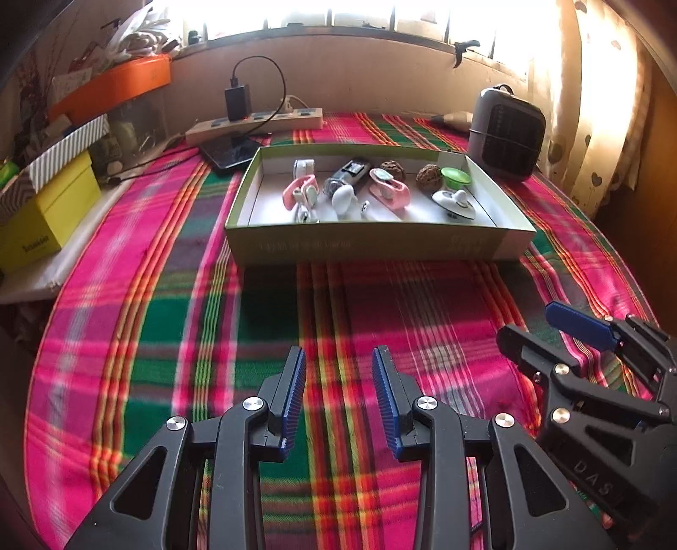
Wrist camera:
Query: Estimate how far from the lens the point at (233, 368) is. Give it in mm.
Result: Somewhere near 132 millimeters.
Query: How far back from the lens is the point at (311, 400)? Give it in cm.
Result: It's 12.4 centimeters away.
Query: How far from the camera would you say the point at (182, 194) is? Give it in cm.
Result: Depth: 24.7 centimeters.
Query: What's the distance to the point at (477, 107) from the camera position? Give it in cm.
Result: It's about 25.5 centimeters away.
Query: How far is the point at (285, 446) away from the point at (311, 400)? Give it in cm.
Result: Looks like 5.8 centimeters.
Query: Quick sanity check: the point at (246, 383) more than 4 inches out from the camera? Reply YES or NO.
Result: YES
